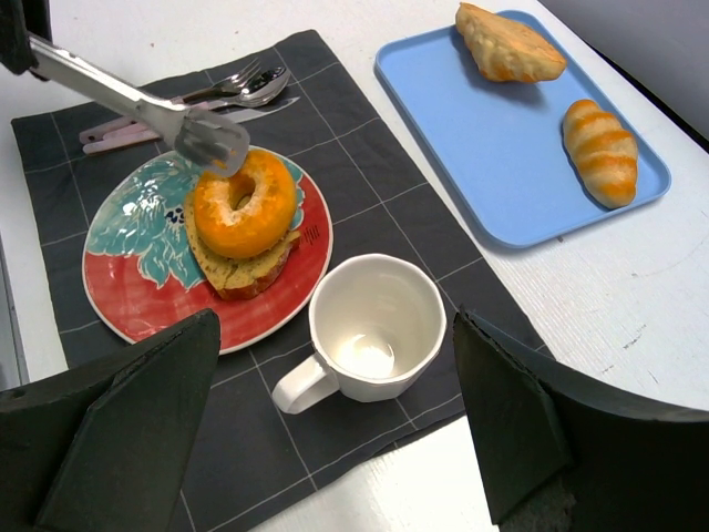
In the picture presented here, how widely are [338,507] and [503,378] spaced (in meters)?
0.25

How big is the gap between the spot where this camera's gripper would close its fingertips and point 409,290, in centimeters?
14.8

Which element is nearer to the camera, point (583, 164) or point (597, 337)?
point (597, 337)

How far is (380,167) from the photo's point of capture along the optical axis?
1.476 ft

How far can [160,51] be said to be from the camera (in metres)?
0.53

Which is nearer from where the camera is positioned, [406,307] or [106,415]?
[106,415]

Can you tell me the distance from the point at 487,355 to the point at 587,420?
4.5cm

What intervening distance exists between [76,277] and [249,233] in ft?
0.59

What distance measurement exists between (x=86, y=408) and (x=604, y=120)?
51.3cm

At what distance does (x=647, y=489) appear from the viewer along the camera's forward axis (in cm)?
6.4

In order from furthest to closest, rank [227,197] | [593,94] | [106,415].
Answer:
[593,94], [227,197], [106,415]

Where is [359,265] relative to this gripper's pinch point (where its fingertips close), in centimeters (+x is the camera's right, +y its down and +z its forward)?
(0.9, -2.1, 13.2)

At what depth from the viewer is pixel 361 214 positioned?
425mm

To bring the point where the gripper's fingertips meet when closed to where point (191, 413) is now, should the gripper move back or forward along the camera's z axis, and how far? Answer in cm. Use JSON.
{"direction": "back", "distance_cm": 3.4}

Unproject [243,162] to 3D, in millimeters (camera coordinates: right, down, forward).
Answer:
(-88, -87, 342)

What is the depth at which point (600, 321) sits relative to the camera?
15.03 inches

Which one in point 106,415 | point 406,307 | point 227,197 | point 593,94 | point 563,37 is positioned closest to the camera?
point 106,415

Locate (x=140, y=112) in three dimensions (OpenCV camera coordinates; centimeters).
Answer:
(-15.4, -11.5, 30.8)

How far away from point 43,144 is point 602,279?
0.58 metres

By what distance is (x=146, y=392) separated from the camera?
0.09 meters

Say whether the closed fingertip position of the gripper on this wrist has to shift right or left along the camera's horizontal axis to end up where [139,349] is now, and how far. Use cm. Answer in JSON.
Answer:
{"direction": "left", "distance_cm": 4.3}

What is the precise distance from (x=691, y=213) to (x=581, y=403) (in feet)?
1.56

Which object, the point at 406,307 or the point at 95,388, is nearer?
the point at 95,388

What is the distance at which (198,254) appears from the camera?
1.202 feet

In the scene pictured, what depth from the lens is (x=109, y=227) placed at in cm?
39.0

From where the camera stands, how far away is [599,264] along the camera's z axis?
16.04 inches

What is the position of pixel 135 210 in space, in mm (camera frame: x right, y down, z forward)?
(-205, -59, 404)
